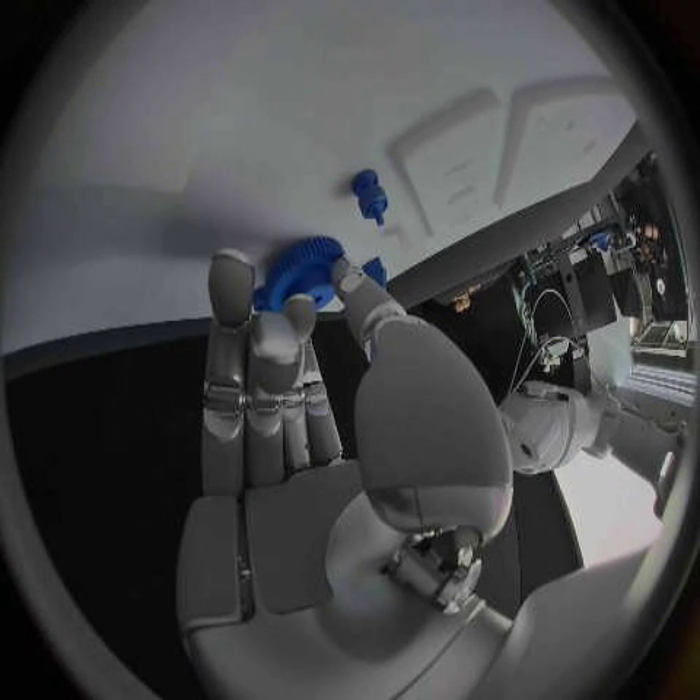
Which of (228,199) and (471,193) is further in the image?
(471,193)

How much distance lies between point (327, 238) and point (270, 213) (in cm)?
4.2

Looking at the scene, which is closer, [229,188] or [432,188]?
[229,188]

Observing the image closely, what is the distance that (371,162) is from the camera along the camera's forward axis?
7.1cm

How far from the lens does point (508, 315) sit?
1863mm

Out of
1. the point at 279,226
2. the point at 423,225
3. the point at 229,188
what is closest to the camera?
the point at 229,188

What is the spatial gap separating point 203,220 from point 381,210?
7.8 cm

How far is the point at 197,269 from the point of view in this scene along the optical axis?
0.087m

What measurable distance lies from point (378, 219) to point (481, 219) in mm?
144

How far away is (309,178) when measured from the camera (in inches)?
2.74

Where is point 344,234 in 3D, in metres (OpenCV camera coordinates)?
(0.001, -0.059, 0.119)

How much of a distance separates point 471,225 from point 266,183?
0.615ft

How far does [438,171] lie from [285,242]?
89mm

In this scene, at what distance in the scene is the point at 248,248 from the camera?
0.095m

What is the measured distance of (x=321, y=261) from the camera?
0.378ft

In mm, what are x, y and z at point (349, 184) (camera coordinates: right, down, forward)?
(3, -61, 80)

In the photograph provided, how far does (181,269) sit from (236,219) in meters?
0.040

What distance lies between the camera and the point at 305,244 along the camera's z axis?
10.9cm

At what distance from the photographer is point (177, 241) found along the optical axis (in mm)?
64

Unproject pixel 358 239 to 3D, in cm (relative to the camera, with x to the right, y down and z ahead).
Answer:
(1.0, -6.2, 13.1)

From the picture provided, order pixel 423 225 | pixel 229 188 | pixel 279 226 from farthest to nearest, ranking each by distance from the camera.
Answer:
1. pixel 423 225
2. pixel 279 226
3. pixel 229 188

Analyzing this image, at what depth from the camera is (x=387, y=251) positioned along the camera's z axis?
16.6 centimetres

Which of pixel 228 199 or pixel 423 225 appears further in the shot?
pixel 423 225
